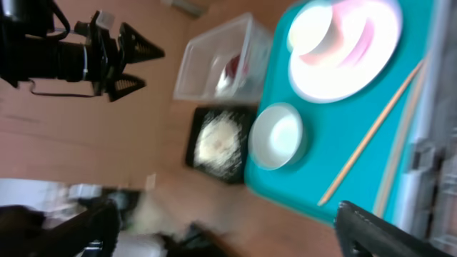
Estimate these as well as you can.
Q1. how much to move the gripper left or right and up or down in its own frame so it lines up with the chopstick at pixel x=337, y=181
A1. 0.170 metres right / 0.153 metres down.

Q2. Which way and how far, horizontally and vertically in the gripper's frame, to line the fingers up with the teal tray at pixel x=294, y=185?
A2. 0.122 metres right / 0.198 metres down.

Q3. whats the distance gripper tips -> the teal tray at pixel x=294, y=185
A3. ~0.355 metres.

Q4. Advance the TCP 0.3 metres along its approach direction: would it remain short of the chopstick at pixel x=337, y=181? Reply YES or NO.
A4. NO.

